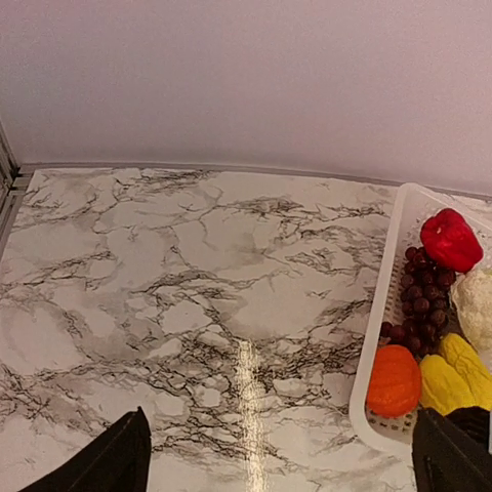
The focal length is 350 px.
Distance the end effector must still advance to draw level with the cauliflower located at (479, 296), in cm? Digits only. 28.3
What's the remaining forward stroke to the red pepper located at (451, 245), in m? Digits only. 0.311
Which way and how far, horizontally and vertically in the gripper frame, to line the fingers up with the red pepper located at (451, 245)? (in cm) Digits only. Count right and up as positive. 22.1, -7.3
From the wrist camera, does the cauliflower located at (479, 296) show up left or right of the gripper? right
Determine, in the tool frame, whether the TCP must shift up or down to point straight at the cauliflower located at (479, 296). down
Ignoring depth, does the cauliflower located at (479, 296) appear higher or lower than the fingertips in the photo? higher
